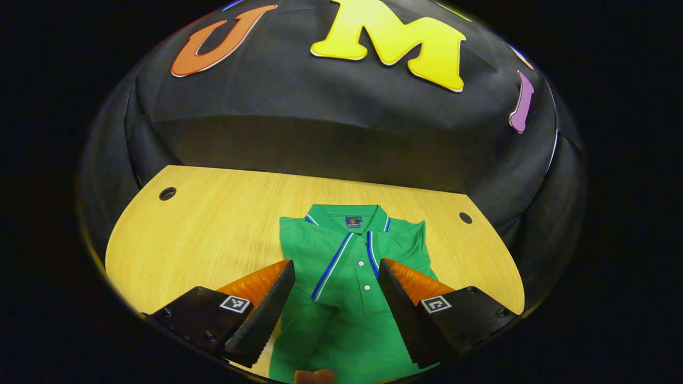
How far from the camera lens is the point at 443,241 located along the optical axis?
0.308 meters

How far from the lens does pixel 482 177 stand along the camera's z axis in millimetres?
415

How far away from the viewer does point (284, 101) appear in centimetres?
26.1

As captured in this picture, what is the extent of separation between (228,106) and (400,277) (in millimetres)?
412

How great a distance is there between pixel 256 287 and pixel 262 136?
0.319 metres

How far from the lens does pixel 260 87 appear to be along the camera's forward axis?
0.235 metres

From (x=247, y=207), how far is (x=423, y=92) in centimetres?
43.9

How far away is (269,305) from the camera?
0.250ft

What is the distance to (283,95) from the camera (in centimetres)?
25.3

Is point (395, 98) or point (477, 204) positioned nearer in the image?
point (395, 98)

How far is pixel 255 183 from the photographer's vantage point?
1.140ft

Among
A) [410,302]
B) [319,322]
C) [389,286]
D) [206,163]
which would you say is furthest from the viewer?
[206,163]

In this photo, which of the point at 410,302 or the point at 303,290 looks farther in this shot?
the point at 303,290

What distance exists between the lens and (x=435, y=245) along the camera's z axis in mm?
298

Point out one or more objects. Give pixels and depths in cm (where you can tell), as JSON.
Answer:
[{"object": "green polo shirt", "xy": [347, 325]}, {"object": "wooden table", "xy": [213, 229], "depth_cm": 23.5}]

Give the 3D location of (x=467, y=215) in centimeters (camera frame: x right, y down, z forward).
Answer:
(36.9, 6.6, 38.9)

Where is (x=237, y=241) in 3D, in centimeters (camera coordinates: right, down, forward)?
(-16.6, 8.4, 23.3)

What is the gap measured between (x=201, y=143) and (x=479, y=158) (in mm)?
747
